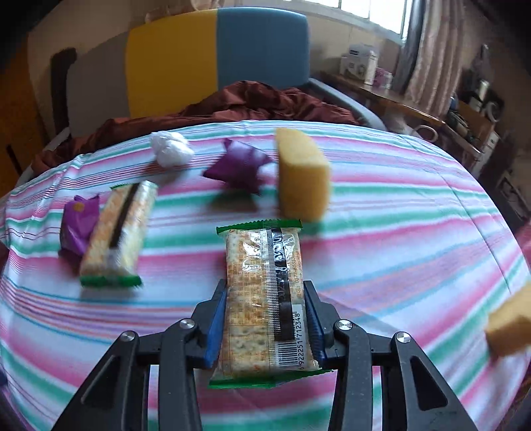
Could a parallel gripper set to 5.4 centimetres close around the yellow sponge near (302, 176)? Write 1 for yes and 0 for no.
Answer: 1
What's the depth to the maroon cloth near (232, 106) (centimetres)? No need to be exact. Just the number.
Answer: 39
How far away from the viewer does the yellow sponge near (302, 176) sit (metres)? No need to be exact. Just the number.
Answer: 0.14
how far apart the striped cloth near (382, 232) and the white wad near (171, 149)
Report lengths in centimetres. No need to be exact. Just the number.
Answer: 23
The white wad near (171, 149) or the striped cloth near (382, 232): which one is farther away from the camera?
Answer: white wad
